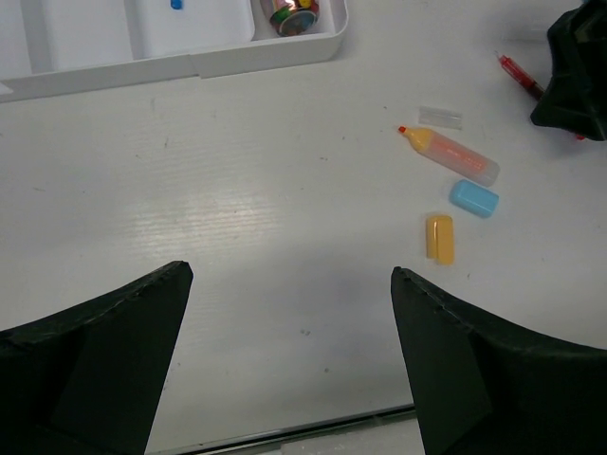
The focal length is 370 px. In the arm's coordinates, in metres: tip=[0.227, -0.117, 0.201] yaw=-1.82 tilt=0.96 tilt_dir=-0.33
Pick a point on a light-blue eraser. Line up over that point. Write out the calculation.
Light-blue eraser: at (469, 196)
Where the gripper would land: (273, 263)
Gap right in the picture ≈ 0.176 m
Gap up in the picture ≈ 0.062 m
Picture right, in the arm's axes = (cos(yaw), sin(yaw)) = (cos(-1.82), sin(-1.82)) = (-0.247, -0.969)
Picture up, in the arm's axes = (-sin(yaw), cos(yaw)) = (0.969, -0.247)
Move = gap right * picture right + gap up * picture up = 0.176 * (-0.247, -0.969) + 0.062 * (0.969, -0.247) = (0.017, -0.186) m
Goal = tip + move = (0.227, -0.117) + (0.017, -0.186) = (0.244, -0.303) m
Distance to move = sqrt(0.017^2 + (-0.186)^2) = 0.187 m
Already lined up (within 0.02 m)? 0.187 >= 0.02, so no
